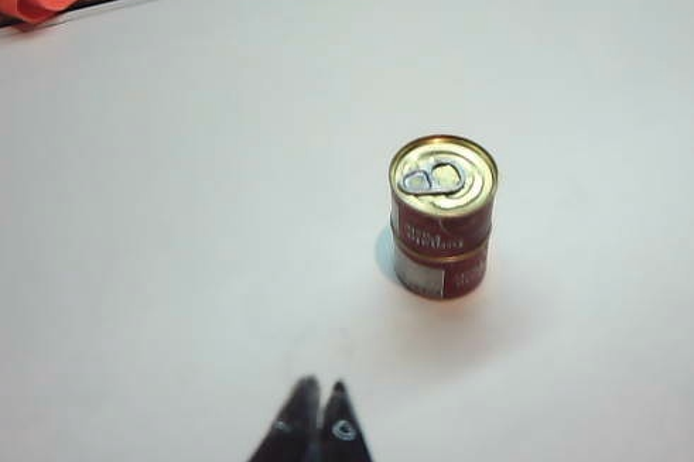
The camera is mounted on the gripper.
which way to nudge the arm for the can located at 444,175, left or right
right
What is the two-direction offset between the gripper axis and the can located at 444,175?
37 millimetres to the right, then 86 millimetres down
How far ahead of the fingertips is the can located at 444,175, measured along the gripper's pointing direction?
207 millimetres
